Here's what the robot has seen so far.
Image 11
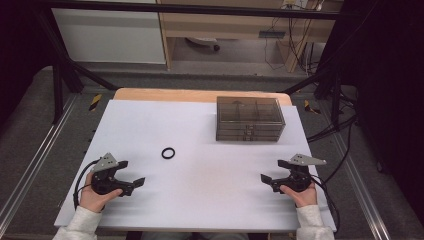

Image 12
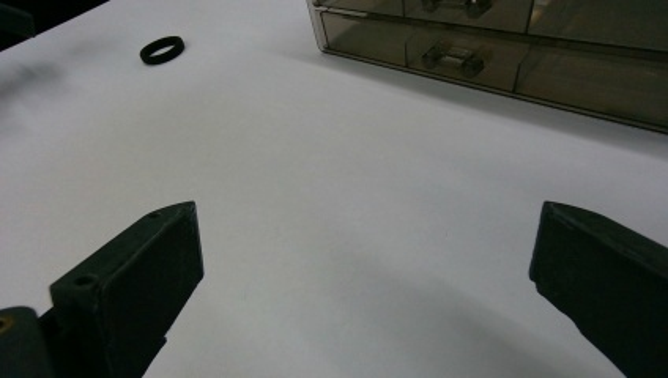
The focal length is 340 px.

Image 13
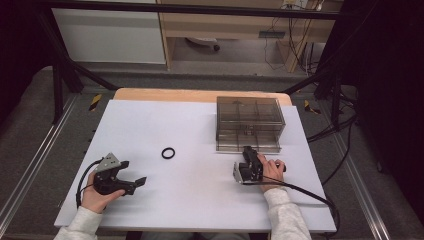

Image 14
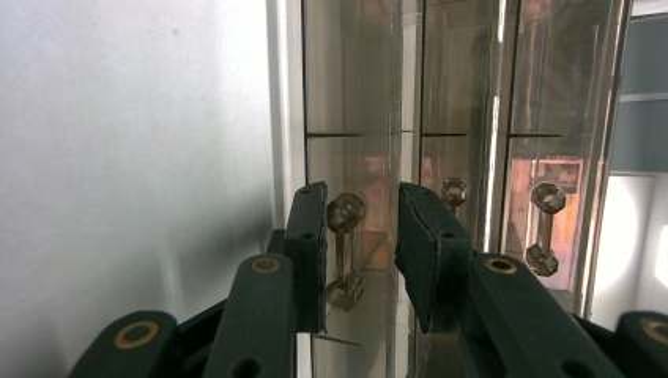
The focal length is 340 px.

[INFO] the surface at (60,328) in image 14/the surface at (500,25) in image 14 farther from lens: surface at (500,25) in image 14
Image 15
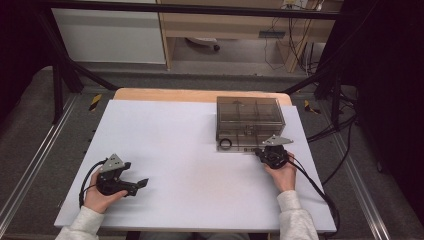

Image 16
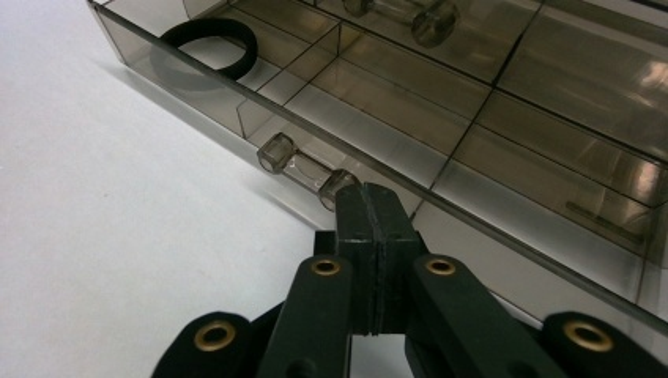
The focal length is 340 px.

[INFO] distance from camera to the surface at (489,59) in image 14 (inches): 5.3
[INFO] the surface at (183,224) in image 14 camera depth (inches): 3.1
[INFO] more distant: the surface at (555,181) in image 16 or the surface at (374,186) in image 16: surface at (555,181) in image 16
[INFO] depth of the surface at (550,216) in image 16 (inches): 5.1
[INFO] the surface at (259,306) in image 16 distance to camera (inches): 4.2
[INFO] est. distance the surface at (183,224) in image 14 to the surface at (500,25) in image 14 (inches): 5.2
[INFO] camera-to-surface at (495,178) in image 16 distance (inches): 5.3
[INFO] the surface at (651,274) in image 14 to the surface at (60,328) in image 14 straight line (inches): 87.8
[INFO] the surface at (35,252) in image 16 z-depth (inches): 4.4
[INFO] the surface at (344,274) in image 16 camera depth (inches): 2.6
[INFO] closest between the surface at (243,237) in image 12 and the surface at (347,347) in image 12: surface at (347,347) in image 12
